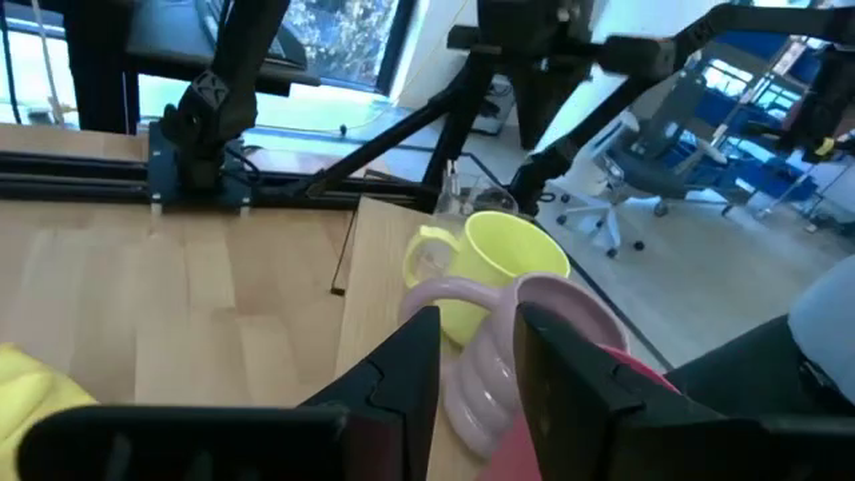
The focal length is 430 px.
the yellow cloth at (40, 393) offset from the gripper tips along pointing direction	17.7 cm
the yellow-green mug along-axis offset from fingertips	24.8 cm
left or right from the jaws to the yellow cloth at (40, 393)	Left
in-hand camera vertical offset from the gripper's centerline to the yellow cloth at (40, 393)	Down 16.8 cm
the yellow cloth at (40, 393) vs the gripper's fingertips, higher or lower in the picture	Lower
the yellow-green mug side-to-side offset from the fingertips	Right 4.9 cm
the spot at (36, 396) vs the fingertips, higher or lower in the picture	Lower
